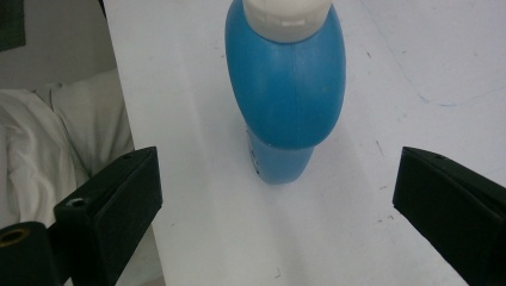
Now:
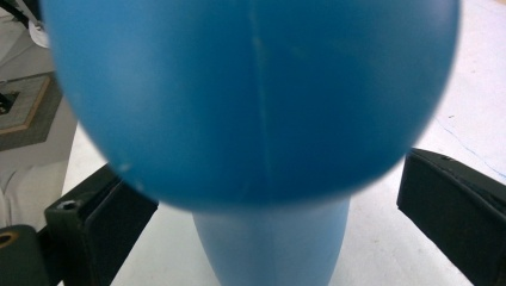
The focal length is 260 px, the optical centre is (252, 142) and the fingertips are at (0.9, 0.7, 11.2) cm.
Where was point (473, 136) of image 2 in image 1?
[414, 68]
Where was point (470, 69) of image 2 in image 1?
[432, 5]
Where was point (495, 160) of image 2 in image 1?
[423, 87]
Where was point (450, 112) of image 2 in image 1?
[405, 48]
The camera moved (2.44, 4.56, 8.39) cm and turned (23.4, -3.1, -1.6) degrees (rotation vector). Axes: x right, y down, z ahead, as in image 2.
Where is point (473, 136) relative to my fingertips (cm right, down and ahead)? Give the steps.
Match in image 1: (414, 68)
Lens distortion: small
Corrected for the turn = (414, 68) rotated by (-23.4, 3.1, 1.6) degrees = (430, 180)
Shift in y = 180 - 136 = 44 px
Pixels from centre = 180 - 142 = 38 px
Depth = (focal length × move down - pixels from centre × move ahead) / shift = (260 × 4.56 - 38 × 8.39) / 44 = (1185.6 - 318.82) / 44 = 866.78 / 44 = 19.7 cm
Right of the camera ≈ 16.9 cm
Down from the camera ≈ -0.5 cm
From the fingertips = (right, down, depth) - fingertips = (16.9, -0.5, 19.7) - (0.9, 0.7, 11.2) = (16.0, -1.2, 8.5) cm
Between the fingers? no
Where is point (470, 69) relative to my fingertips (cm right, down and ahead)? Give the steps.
Match in image 1: (432, 5)
Lens distortion: small
Corrected for the turn = (432, 5) rotated by (-23.4, 3.1, 1.6) degrees = (434, 124)
Shift in y = 124 - 69 = 55 px
Pixels from centre = 124 - 142 = -18 px
Depth = (focal length × move down - pixels from centre × move ahead) / shift = (260 × 4.56 - (-18) × 8.39) / 55 = (1185.6 - (-151.02)) / 55 = 1336.62 / 55 = 24.3 cm
Right of the camera ≈ 20.6 cm
Down from the camera ≈ -6.9 cm
From the fingertips = (right, down, depth) - fingertips = (20.6, -6.9, 24.3) - (0.9, 0.7, 11.2) = (19.7, -7.6, 13.1) cm
Between the fingers? no
